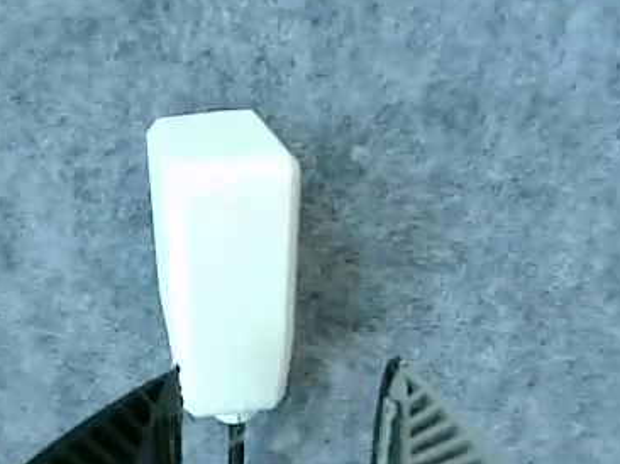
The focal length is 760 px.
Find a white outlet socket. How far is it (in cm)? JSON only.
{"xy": [224, 248], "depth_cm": 11.7}
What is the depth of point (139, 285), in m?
0.158
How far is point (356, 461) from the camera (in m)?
0.171
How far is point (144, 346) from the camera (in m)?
0.163
